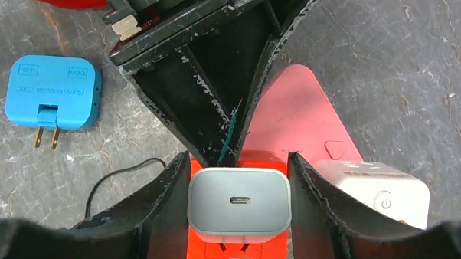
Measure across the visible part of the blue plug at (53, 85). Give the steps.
Physical size ~ 5.8 cm
Edges: (51, 129), (55, 56)
Size in the image = sqrt((55 - 51)**2 + (129 - 56)**2) = 73 px
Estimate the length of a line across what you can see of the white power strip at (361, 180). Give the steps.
Physical size ~ 7.3 cm
Edges: (317, 162), (428, 207)
Size in the image = sqrt((428 - 317)**2 + (207 - 162)**2) = 120 px
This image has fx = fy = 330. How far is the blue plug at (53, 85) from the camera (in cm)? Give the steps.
Depth = focal length * physical size / size in the image = 330 * 5.8 / 73 = 26.2 cm
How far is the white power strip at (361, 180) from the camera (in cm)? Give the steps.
Depth = focal length * physical size / size in the image = 330 * 7.3 / 120 = 20.1 cm
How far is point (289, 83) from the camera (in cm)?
23.8
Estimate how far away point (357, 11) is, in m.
0.31
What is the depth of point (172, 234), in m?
0.10
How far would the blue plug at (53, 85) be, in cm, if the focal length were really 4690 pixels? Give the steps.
Depth = focal length * physical size / size in the image = 4690 * 5.8 / 73 = 372.6 cm
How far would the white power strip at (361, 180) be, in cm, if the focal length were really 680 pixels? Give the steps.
Depth = focal length * physical size / size in the image = 680 * 7.3 / 120 = 41.4 cm
